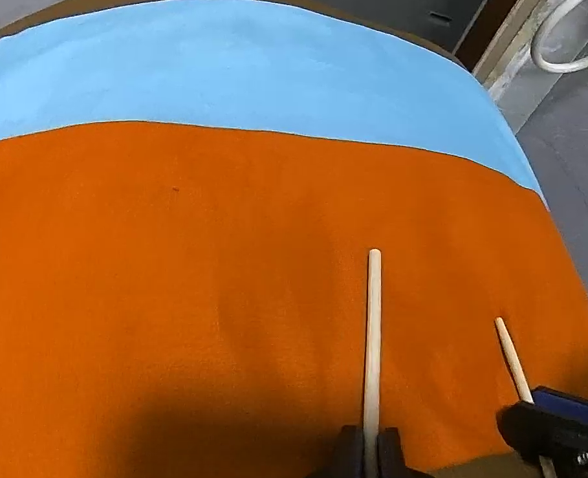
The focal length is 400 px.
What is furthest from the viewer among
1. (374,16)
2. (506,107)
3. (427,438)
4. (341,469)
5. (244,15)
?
(374,16)

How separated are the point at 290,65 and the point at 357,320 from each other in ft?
0.543

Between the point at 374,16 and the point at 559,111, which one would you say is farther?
the point at 374,16

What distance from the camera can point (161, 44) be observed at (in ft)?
0.704

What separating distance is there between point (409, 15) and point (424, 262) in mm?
1017

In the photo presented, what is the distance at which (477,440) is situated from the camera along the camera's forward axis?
0.374 feet

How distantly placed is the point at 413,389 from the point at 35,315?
131 millimetres

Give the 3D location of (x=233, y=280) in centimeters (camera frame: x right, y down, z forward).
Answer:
(-2.1, 1.3, 13.3)

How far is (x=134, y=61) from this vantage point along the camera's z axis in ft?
0.658

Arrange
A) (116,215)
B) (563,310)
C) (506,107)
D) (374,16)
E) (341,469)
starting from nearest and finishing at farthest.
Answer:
(341,469), (116,215), (563,310), (506,107), (374,16)

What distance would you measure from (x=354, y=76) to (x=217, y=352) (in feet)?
0.630

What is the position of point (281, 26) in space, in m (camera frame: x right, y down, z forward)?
(-0.015, -0.152, 0.254)

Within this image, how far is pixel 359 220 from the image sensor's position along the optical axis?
0.164m

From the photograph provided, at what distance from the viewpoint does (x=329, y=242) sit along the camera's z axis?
15.3 cm

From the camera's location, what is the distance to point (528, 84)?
672mm

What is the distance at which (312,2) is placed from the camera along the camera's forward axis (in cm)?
29.5

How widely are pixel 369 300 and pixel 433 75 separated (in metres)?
0.218

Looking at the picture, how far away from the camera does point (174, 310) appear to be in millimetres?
122

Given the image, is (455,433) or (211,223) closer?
(455,433)

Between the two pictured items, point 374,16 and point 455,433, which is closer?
point 455,433

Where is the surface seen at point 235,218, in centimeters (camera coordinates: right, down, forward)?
(-2.2, -0.8, 15.0)

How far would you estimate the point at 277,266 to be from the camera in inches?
5.53

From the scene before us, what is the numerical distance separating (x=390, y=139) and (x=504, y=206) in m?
0.074
